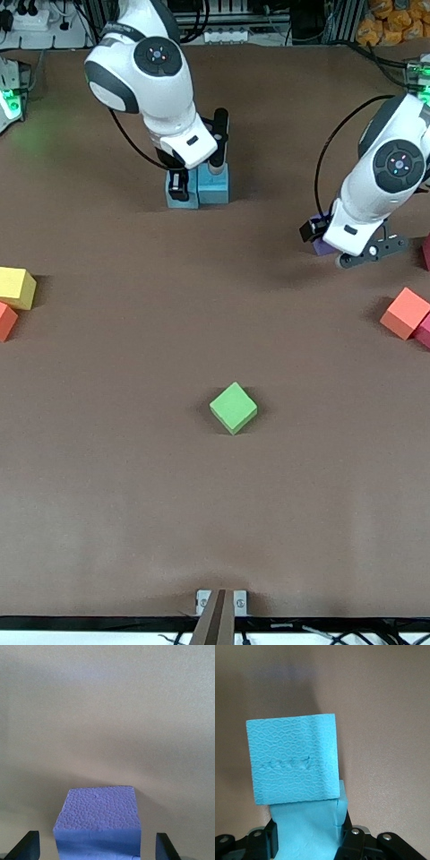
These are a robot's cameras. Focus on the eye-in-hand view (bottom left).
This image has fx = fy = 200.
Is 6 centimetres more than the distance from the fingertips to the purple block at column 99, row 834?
yes
